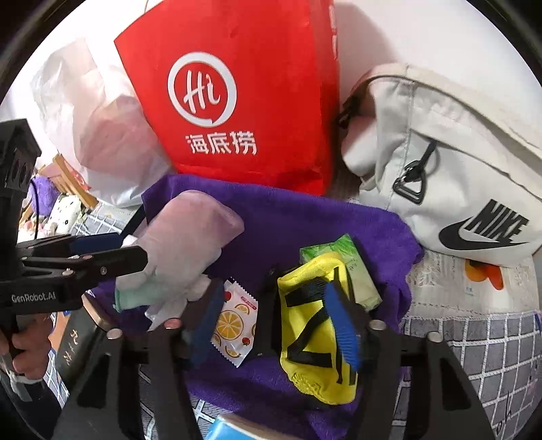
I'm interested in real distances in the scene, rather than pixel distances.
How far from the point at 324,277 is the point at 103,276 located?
0.489 ft

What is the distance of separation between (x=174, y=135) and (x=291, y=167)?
15.6cm

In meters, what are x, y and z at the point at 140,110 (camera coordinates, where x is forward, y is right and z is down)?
(0.268, -0.242, -0.215)

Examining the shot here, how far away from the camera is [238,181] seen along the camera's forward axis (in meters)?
0.249

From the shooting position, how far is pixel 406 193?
0.546ft

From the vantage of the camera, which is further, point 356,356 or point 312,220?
point 312,220

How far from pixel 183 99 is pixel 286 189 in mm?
154

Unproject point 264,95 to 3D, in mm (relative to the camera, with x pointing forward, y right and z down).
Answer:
(151, -10, -115)

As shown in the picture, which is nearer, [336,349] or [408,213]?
[336,349]

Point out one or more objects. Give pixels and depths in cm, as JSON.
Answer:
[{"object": "yellow pouch", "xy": [318, 342], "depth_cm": 12.7}]

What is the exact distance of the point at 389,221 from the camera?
0.181m

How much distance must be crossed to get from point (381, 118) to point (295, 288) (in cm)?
16.4

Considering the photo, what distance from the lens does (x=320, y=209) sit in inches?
8.36

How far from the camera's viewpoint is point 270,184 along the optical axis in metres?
0.235

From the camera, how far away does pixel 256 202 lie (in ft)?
0.791

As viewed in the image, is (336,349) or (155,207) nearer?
(336,349)

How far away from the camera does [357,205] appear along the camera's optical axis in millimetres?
199

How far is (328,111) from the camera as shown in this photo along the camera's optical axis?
170 millimetres
